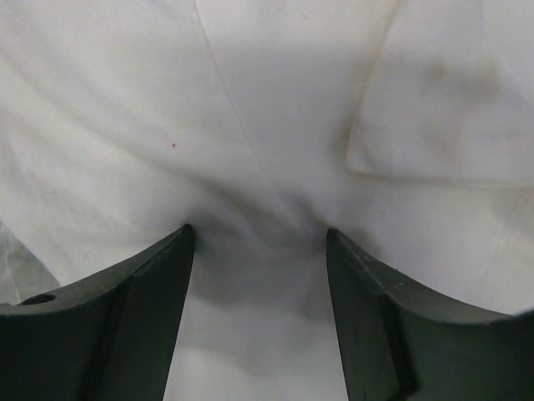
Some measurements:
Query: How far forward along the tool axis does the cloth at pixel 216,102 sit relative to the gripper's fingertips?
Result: About 35 millimetres
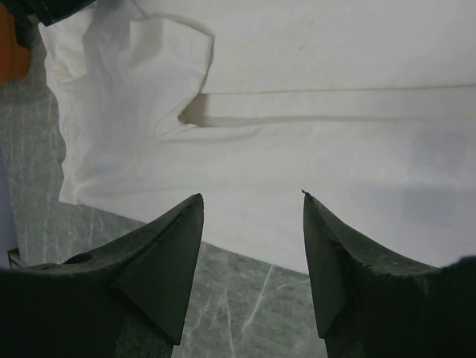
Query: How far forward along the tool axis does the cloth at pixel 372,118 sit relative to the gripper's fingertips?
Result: About 79 millimetres
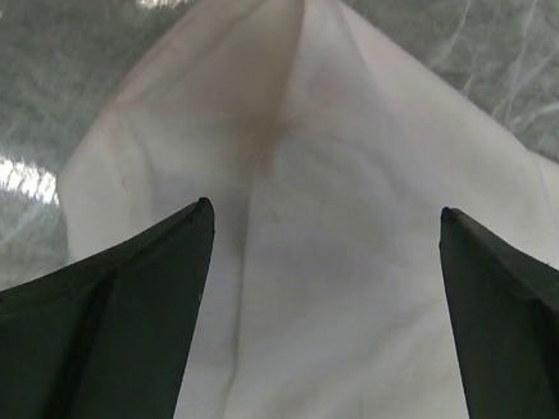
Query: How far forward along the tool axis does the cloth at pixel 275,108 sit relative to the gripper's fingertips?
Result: About 58 millimetres
